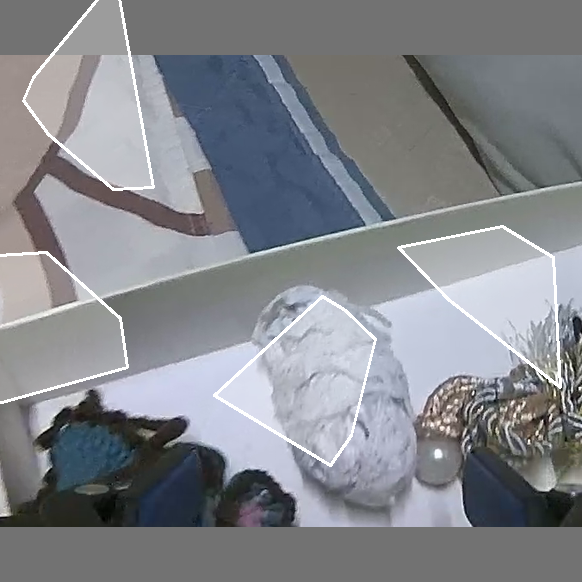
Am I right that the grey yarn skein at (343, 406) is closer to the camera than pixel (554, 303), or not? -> Yes
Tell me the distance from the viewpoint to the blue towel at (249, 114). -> About 347 mm
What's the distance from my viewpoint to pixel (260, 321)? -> About 235 mm
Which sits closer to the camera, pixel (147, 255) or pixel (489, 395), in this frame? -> Pixel (489, 395)
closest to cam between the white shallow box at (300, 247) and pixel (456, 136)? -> The white shallow box at (300, 247)
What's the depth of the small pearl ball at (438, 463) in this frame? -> About 221 mm
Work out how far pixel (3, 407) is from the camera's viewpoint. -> About 187 mm
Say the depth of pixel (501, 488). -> About 112 mm
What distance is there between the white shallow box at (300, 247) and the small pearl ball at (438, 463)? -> About 93 mm
